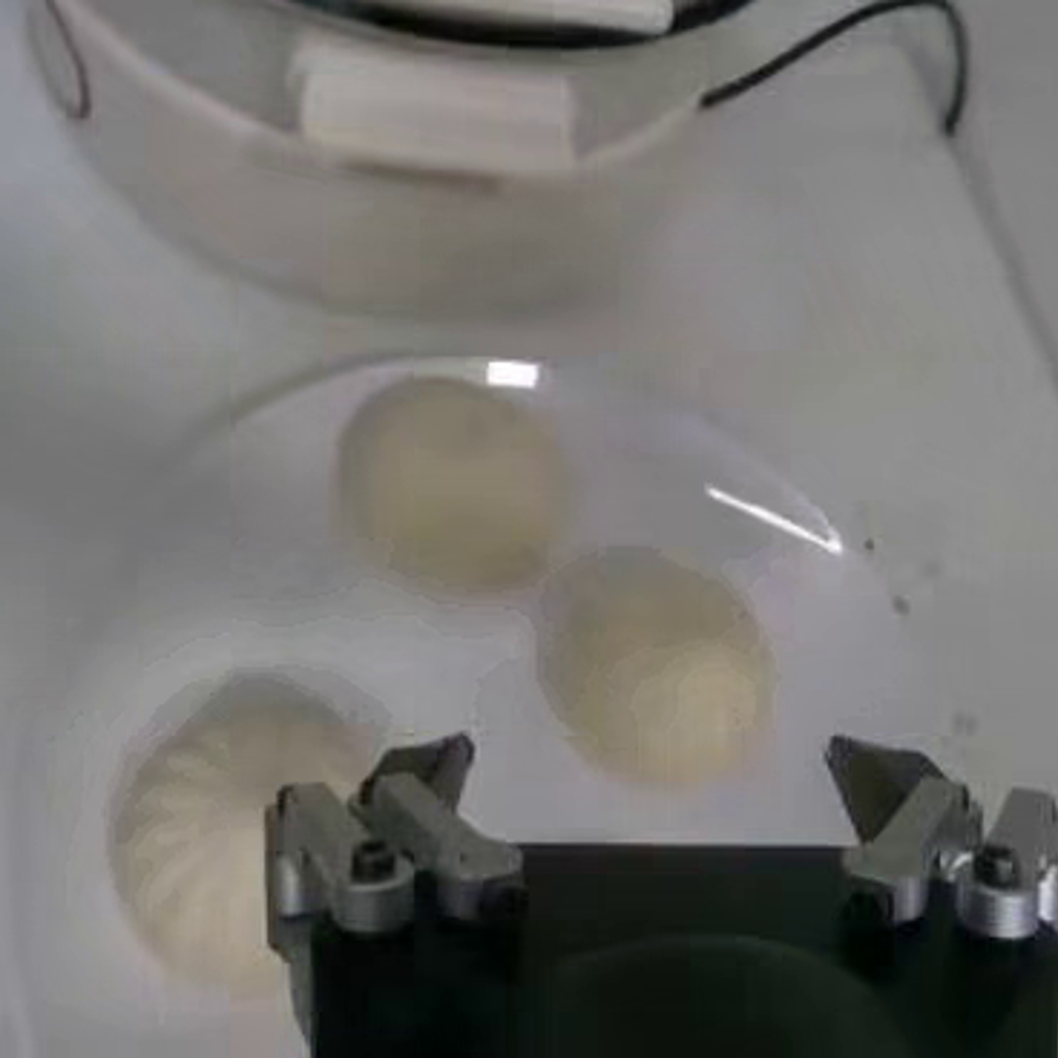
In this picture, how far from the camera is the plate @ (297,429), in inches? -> 13.2 inches
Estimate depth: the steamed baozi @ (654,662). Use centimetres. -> 35.8 centimetres
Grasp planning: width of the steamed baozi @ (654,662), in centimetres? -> 9.1 centimetres
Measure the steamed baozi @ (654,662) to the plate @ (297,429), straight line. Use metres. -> 0.156 metres
